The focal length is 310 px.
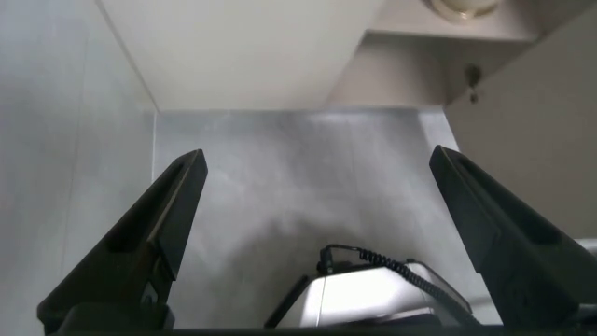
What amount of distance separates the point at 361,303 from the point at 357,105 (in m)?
0.468

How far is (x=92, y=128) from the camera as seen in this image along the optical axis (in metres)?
0.444

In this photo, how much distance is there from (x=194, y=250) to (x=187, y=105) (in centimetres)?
33.9

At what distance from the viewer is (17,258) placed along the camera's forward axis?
29.0 centimetres

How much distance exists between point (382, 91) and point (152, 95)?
1.821ft

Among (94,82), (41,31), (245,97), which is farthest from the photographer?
(245,97)

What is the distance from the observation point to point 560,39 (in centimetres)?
54.3

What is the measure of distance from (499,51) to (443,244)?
0.509 metres

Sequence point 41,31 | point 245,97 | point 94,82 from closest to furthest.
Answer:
point 41,31
point 94,82
point 245,97

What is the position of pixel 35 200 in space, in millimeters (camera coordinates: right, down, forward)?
(-279, 32, 318)

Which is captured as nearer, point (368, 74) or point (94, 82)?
point (94, 82)

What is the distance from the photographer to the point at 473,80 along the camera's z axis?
0.733 meters

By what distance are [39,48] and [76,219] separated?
8.33 inches

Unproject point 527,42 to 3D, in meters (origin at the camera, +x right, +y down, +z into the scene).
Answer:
(0.455, -0.253, 0.598)

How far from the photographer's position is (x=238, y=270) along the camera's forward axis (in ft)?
2.404

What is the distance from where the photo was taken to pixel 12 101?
287 mm

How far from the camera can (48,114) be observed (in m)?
0.342

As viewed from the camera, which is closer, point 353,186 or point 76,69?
point 76,69

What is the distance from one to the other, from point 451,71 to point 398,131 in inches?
8.23

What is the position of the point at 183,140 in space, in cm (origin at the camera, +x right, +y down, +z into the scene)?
(-29.5, -7.6, 77.7)

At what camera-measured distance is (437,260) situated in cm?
84.1

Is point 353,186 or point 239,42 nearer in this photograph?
point 239,42

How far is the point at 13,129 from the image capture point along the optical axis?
0.288 metres
